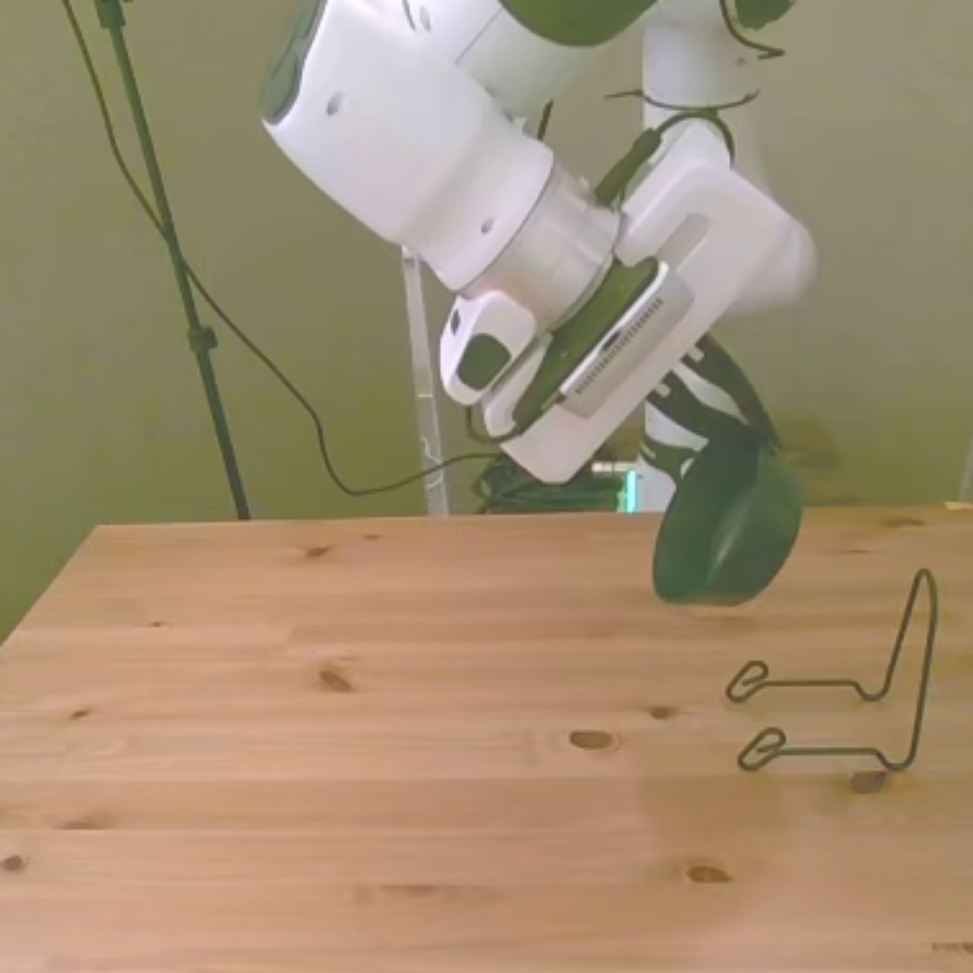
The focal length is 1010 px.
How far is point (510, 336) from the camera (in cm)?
52.5
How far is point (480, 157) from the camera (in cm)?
47.3
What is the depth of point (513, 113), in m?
0.53
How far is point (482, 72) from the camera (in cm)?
49.8
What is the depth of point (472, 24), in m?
0.48
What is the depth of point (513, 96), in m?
0.51
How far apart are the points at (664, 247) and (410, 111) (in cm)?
14.9
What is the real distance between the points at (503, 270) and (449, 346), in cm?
7.3
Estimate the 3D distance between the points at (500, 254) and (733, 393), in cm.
17.1
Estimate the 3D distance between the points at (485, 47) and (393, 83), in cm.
6.5
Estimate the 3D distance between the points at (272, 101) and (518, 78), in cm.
12.3
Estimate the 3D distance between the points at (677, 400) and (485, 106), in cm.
19.4
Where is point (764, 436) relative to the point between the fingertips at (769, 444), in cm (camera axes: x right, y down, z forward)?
-0.7, -0.2, -1.7
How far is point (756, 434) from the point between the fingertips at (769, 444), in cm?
2.2
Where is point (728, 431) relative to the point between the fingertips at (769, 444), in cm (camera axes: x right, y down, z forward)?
-3.0, -0.4, -2.2
